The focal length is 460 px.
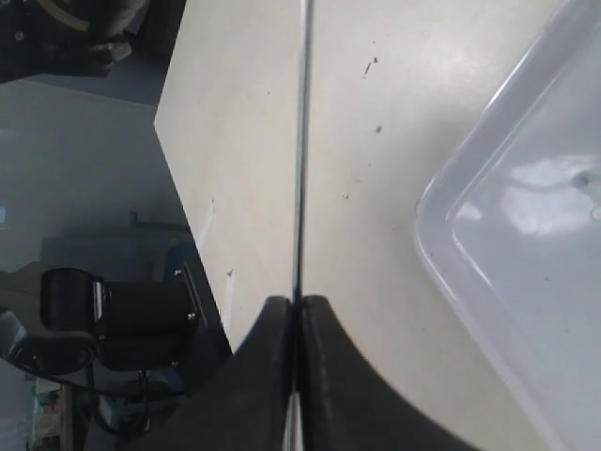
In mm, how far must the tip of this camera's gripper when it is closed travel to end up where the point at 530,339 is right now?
135

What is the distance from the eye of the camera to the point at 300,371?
10.4 cm

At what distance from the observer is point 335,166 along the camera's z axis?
0.35m

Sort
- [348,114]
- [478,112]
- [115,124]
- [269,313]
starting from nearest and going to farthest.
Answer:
[269,313], [478,112], [348,114], [115,124]

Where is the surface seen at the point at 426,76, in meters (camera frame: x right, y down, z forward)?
(0.077, -0.078, 0.279)

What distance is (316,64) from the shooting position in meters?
0.39

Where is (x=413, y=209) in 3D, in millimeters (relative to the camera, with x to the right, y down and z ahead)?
(68, 2, 275)

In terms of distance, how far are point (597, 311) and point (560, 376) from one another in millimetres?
32

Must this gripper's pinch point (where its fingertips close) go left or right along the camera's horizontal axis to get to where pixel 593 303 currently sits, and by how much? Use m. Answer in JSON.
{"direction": "right", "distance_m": 0.117}

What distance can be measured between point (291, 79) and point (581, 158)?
0.906 feet

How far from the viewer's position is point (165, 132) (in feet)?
2.55

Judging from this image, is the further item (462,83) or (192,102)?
(192,102)

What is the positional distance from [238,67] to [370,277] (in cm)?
33.7

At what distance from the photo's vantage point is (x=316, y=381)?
78mm

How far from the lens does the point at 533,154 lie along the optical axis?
21.3 centimetres

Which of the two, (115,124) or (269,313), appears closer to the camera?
(269,313)

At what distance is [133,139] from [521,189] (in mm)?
1459

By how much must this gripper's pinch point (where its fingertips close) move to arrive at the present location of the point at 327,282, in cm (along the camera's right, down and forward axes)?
(2.1, 2.4, 22.0)

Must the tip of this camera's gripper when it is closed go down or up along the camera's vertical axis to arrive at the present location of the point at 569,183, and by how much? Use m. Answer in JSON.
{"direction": "up", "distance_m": 0.041}

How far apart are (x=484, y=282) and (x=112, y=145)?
1461 millimetres

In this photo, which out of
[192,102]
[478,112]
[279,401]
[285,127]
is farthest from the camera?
[192,102]

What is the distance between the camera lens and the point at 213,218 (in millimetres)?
547

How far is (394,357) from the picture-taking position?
27.4 cm

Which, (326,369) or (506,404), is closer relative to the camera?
(326,369)

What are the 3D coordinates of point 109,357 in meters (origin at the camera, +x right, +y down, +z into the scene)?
(-0.195, 0.156, 0.481)

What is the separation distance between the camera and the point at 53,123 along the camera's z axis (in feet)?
4.63

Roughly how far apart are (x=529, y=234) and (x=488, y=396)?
7.9cm
